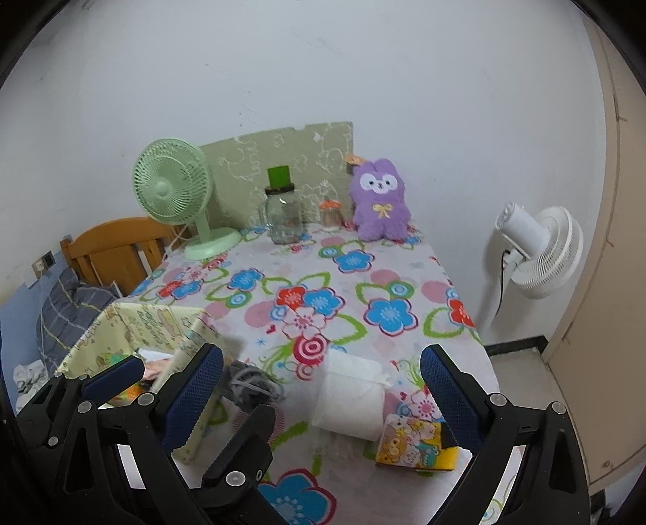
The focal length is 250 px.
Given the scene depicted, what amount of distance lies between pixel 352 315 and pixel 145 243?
83.6cm

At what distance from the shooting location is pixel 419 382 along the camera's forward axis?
0.833 feet

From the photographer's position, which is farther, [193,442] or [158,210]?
[158,210]

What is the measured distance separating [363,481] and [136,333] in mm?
358

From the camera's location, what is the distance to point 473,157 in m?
0.559

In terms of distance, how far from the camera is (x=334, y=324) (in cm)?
35.5

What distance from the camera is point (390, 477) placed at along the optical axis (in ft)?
0.550

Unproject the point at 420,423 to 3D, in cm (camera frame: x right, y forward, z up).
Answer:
(9.3, 18.9, -13.6)

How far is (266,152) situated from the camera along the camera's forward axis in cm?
62.0

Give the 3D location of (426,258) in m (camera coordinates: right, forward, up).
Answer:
(0.220, 0.486, 0.038)

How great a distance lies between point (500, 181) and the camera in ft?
1.902

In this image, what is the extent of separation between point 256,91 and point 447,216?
0.657 meters

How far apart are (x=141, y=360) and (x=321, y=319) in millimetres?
264

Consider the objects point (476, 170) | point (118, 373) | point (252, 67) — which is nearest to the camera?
point (118, 373)

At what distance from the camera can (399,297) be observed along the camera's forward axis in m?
0.390

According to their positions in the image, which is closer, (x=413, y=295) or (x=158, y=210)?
(x=413, y=295)

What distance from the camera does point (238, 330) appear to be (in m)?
0.361

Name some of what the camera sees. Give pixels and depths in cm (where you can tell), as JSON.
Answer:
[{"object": "cartoon-printed yellow sponge", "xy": [412, 440], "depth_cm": 17.6}, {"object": "white floor fan", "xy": [541, 250]}, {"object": "purple plush rabbit", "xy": [380, 200], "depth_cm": 54.5}, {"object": "yellow patterned box", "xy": [154, 319], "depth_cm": 27.1}]
